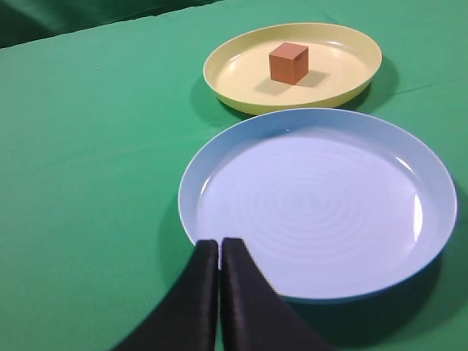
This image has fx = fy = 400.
How far is the cube block at (289, 62) to the yellow plate at (230, 78)? Answer in a sentence.

A string stretched from the cube block at (289, 62) to the yellow plate at (230, 78) would measure 0.078 m.

Not the length, the width: how wide is the cube block at (289, 62)? Answer in a sentence.

Side to side, the width of the cube block at (289, 62) is about 0.043 m.

